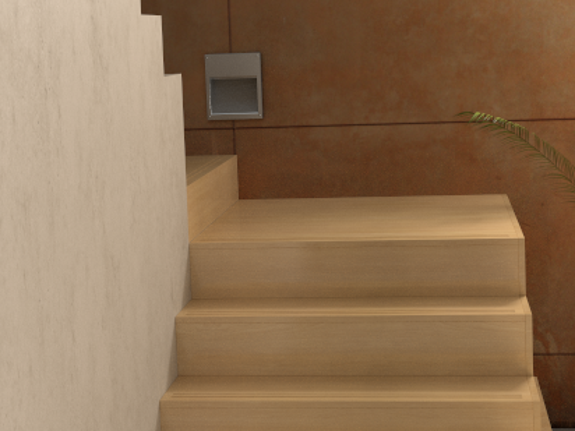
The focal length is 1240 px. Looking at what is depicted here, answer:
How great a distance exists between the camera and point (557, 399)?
4899 mm

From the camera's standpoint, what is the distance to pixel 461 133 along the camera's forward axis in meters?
4.79

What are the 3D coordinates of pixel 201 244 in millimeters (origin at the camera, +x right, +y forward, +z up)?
(-273, 3944, -92)

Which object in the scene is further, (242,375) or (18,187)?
(242,375)

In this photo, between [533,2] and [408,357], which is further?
[533,2]

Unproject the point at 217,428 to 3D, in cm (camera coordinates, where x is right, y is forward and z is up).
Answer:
(-20, 350, -59)

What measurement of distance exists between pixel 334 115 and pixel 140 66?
63.3 inches

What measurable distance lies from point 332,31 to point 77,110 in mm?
2186

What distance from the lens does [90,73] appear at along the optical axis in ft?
9.36

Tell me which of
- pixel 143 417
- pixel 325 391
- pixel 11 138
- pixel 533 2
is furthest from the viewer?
pixel 533 2

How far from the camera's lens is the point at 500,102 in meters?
4.75

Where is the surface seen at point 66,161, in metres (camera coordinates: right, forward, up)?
(-0.48, 2.67, 0.12)

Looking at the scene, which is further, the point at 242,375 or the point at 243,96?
the point at 243,96

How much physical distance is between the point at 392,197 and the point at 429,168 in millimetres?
181

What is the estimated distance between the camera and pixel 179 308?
149 inches

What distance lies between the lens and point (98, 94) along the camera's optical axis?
292 cm

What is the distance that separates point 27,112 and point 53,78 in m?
0.19

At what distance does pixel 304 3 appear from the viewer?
4781 millimetres

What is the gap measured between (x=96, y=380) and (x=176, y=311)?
2.88 feet

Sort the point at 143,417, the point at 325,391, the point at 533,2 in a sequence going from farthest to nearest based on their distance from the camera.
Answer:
the point at 533,2, the point at 325,391, the point at 143,417

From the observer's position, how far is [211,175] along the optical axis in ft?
14.3

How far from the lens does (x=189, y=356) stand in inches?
147

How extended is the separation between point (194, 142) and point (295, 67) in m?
0.50
